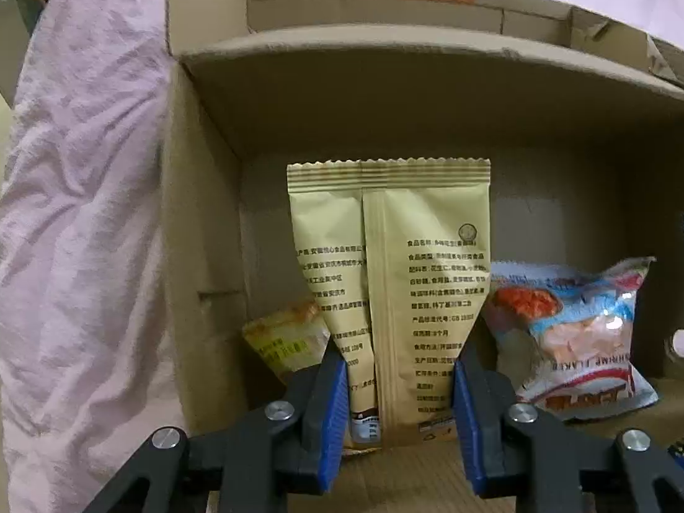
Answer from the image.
Prompt: Which half of the photo would a careless crop have to discard to lose the part of the cardboard box at (x=595, y=123), right or left?
Response: Right

Prompt: With the camera turning rightward, would whatever is at the centre of the current view leave the shot later or earlier than the cardboard box at (x=595, y=123)?
Response: Earlier

